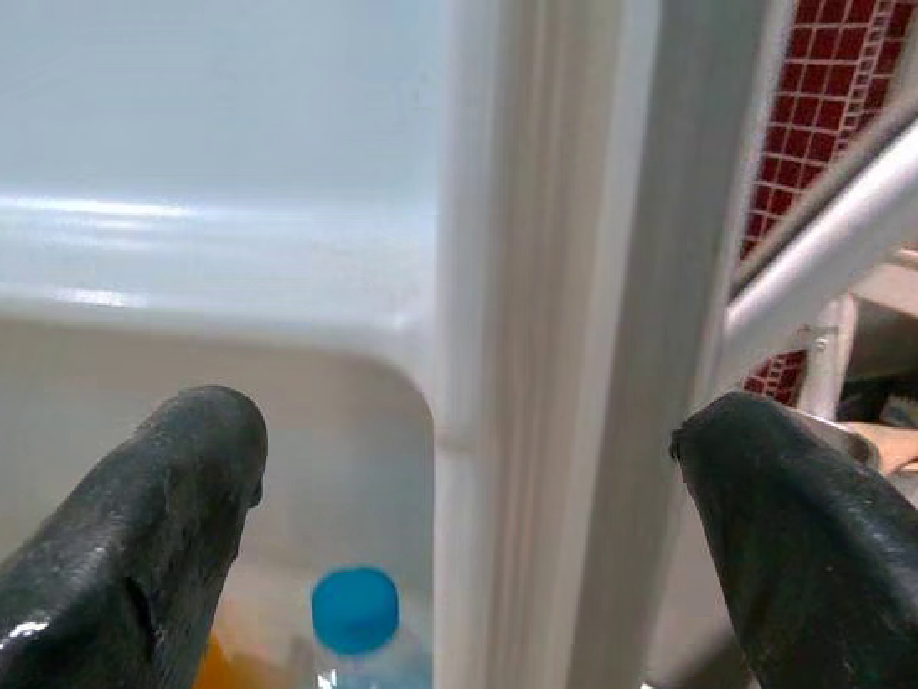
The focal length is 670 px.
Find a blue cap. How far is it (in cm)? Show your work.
Pixel: (354, 602)
Endpoints: (355, 567), (355, 654)
Span in pixels = 654 - 567 = 87 px
Physical span ≈ 2.7 cm
Distance from the camera = focal length · physical span / span in pixels = 670 · 2.7 / 87 = 20.8 cm
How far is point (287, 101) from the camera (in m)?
0.188
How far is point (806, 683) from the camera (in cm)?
7.1
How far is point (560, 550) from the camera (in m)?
0.160
